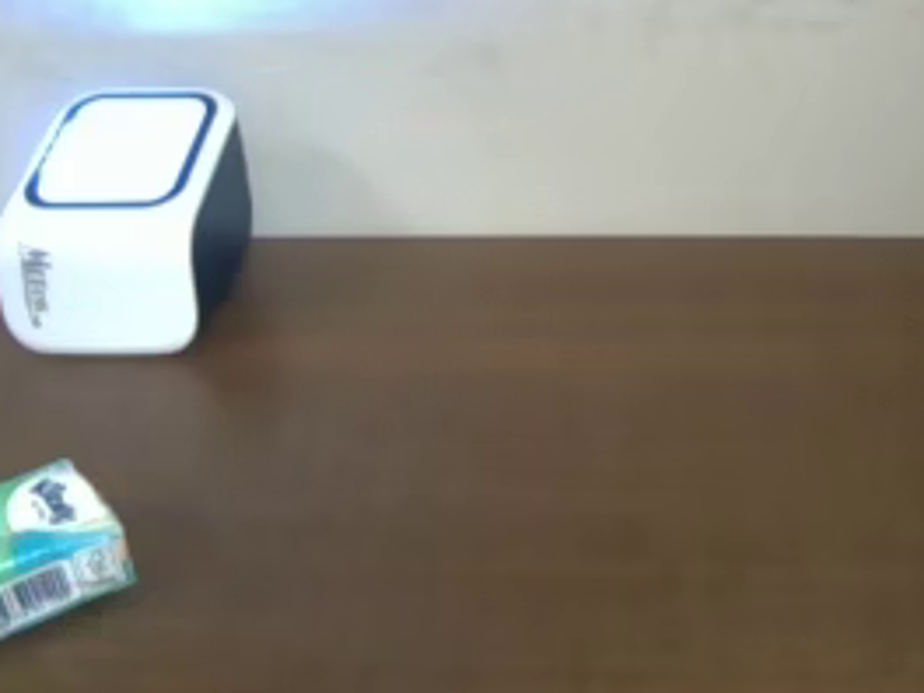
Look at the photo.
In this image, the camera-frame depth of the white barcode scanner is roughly 49 centimeters.
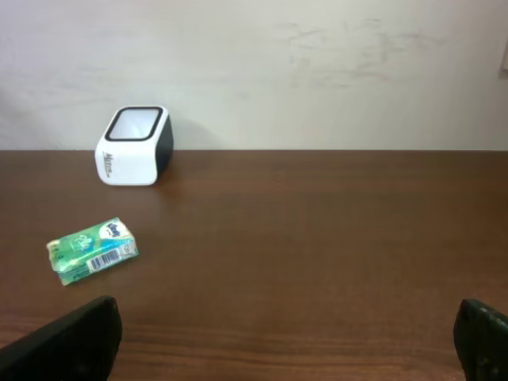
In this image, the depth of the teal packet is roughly 34 centimeters.
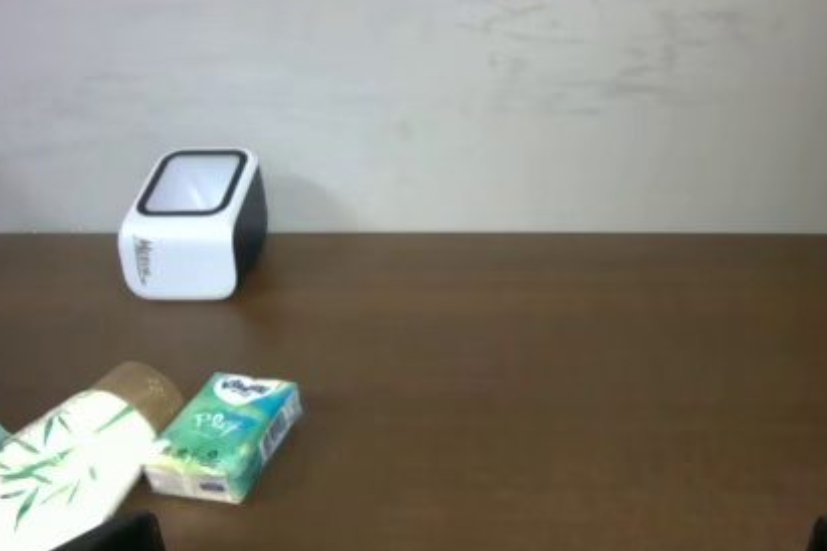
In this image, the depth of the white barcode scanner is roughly 49 centimeters.
